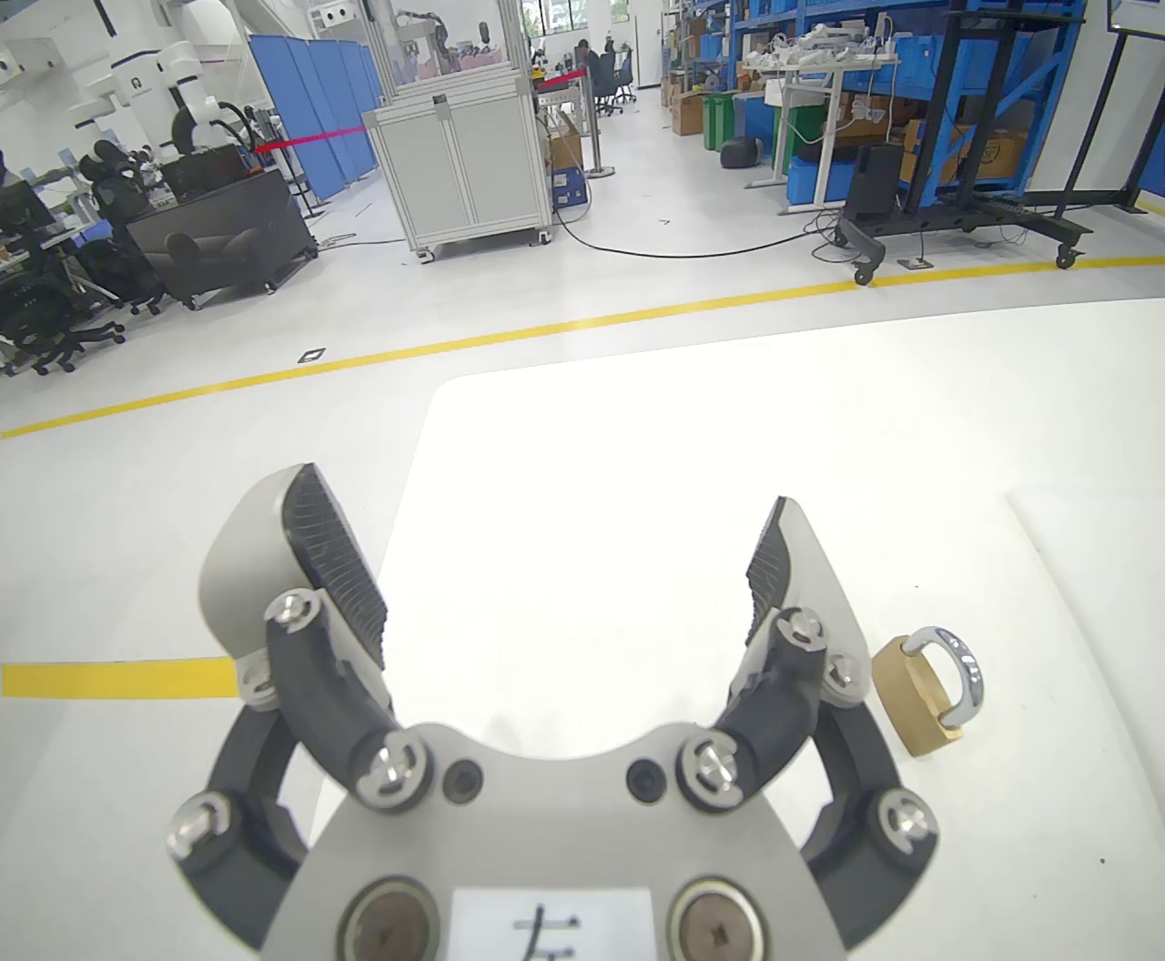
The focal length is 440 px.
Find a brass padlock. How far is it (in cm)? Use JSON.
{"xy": [916, 702], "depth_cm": 18.0}
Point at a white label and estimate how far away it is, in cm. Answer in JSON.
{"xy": [495, 922], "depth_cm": 4.4}
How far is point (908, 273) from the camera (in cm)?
185.6
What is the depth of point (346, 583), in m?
0.106
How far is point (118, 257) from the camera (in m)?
2.711
